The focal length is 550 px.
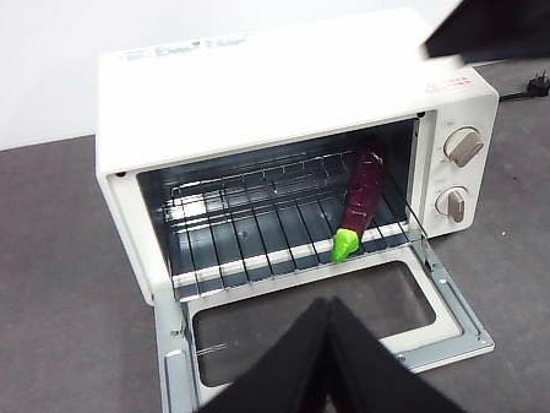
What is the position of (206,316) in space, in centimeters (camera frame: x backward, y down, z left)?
(-59.4, 11.6, 7.1)

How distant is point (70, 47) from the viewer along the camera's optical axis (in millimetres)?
783

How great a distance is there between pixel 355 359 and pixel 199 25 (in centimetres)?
76.4

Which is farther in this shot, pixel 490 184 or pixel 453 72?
pixel 490 184

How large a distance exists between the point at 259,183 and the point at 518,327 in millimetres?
335

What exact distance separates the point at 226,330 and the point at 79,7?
466 millimetres

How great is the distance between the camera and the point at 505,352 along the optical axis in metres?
0.526

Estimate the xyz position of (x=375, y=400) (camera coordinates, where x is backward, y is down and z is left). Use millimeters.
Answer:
(-83, 29, -15)

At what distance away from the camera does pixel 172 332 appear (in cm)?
52.6

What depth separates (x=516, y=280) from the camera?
1.926 ft

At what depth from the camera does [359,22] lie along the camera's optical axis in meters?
0.617

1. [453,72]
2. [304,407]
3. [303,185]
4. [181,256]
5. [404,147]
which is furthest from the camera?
[303,185]

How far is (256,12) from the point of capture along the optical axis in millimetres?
799

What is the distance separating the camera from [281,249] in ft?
2.028

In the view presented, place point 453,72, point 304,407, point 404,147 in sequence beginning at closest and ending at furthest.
1. point 304,407
2. point 453,72
3. point 404,147

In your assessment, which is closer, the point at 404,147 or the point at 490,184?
the point at 404,147

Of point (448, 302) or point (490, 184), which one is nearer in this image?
point (448, 302)

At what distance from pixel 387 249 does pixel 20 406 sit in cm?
38.2

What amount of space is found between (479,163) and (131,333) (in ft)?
1.296

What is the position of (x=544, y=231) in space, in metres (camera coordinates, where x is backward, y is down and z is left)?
(-0.636, 0.029, -0.320)

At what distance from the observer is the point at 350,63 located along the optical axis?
0.550 m

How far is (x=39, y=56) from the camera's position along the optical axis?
783 mm

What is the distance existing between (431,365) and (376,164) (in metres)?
0.199
